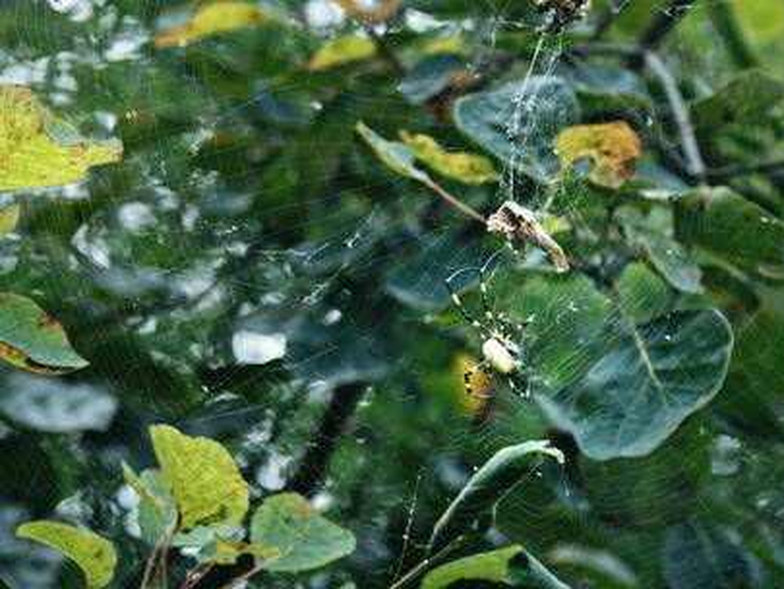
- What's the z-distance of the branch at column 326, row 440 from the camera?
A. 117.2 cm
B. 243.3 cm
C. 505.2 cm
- A. 117.2 cm
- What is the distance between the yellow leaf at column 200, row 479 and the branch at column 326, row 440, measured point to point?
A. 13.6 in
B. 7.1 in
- A. 13.6 in
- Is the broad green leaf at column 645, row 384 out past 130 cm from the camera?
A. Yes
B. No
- B. No
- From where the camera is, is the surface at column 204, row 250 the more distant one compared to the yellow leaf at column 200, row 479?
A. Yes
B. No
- A. Yes
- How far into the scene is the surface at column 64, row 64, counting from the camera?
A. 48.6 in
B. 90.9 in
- A. 48.6 in
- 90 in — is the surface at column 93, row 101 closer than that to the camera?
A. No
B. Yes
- B. Yes
